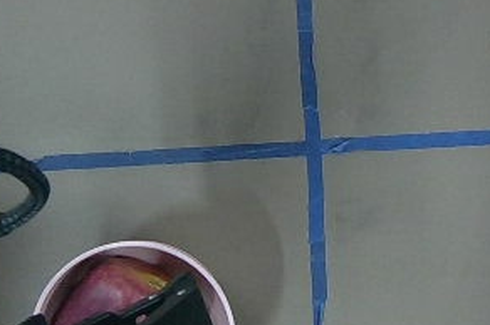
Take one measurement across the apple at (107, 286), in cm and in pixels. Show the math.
Real span ≈ 6.3 cm
Edges: (54, 313), (150, 265)
Span in the image = sqrt((150 - 54)^2 + (313 - 265)^2) = 107 px
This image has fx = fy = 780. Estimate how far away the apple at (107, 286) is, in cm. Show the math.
Depth = focal length * real span / span in the image = 780 * 6.3 / 107 = 45.9 cm
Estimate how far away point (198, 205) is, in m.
0.506
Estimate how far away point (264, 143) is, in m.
0.506
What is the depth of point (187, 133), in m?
0.504
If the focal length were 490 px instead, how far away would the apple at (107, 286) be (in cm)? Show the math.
Depth = focal length * real span / span in the image = 490 * 6.3 / 107 = 28.9 cm
